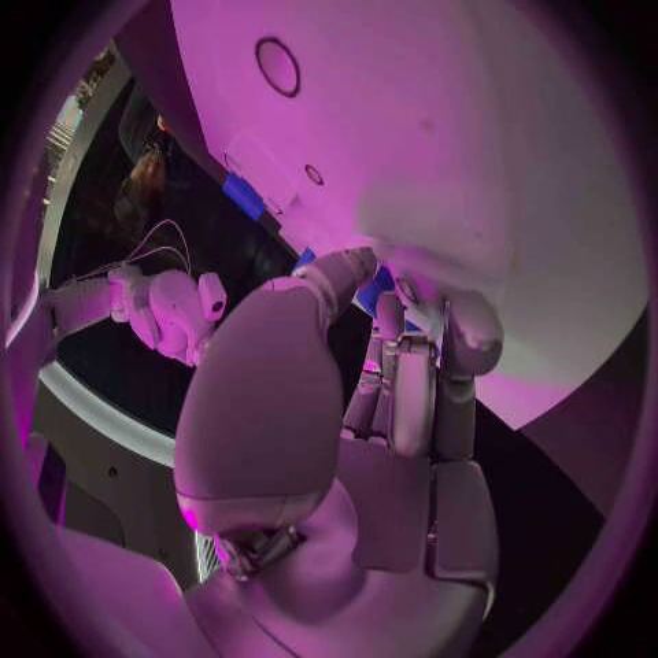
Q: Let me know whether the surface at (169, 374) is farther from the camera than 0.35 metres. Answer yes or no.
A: yes
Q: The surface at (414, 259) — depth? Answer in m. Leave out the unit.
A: 0.088
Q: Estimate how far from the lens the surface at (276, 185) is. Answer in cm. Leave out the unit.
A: 13.1
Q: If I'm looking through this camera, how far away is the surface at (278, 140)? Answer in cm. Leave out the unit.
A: 8.3
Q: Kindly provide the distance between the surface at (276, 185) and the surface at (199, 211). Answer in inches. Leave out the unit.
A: 22.1
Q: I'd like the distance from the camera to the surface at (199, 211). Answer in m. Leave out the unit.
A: 0.467
